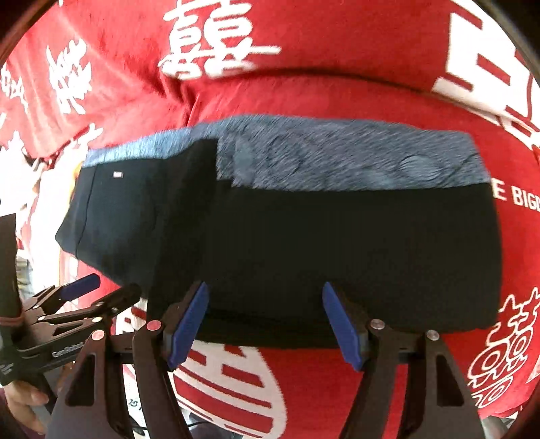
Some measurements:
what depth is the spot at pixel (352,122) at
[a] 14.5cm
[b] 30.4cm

[a]

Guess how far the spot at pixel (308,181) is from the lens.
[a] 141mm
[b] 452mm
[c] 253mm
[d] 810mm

[a]

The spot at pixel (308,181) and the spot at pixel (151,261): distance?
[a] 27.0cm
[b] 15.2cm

[b]

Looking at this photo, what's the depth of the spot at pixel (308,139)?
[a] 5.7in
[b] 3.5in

[a]

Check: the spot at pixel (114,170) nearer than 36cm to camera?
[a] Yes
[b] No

[a]

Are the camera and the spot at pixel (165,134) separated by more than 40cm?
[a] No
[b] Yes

[a]

